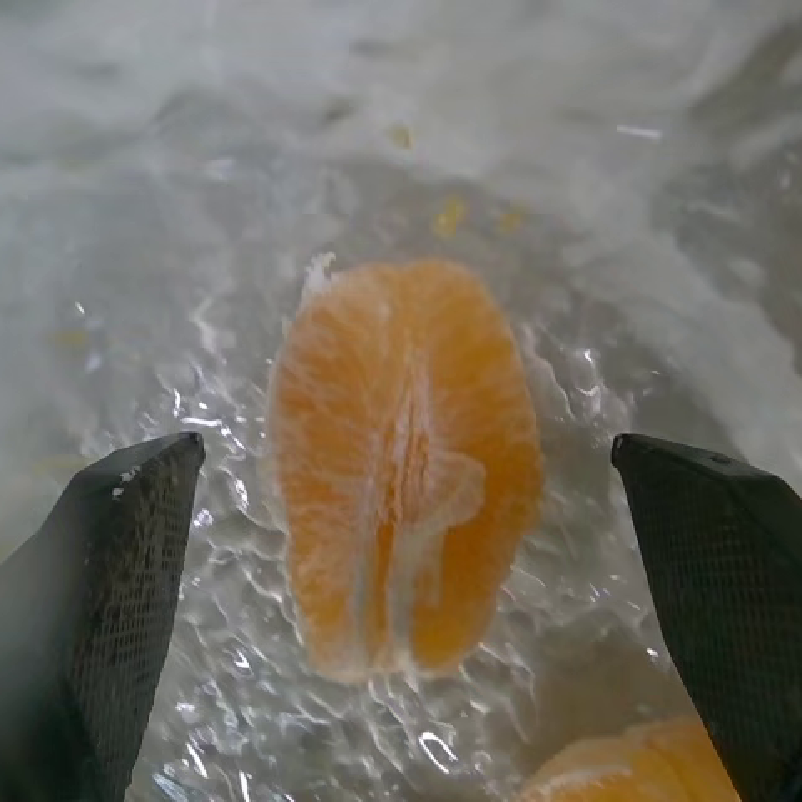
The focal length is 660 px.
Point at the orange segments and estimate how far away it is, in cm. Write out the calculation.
Position in the image: (405, 460)
Edge pixels: (277, 485), (540, 452)
Apparent size = sqrt((540 - 277)**2 + (485 - 452)**2) = 265 px
Real size ~ 4.0 cm
Distance from the camera = focal length * real size / apparent size = 660 * 4.0 / 265 = 10.0 cm
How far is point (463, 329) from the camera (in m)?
0.096
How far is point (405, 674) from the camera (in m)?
0.106
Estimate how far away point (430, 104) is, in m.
0.109
